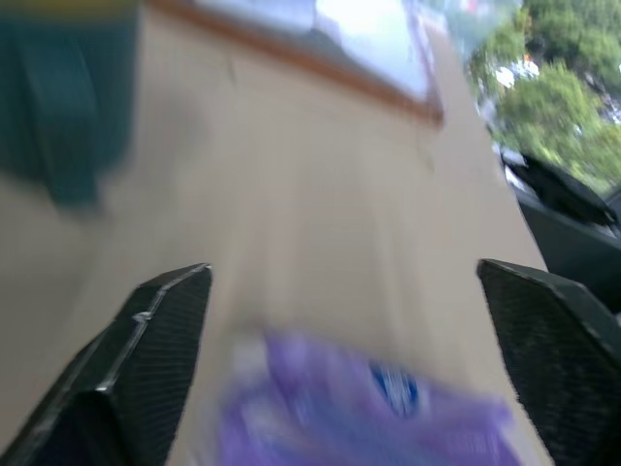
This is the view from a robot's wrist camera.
| depth to pixel 191,331 | 9 centimetres |
| depth to pixel 593,444 | 6 centimetres |
| depth to pixel 508,270 | 9 centimetres |
| depth to pixel 604,319 | 6 centimetres |
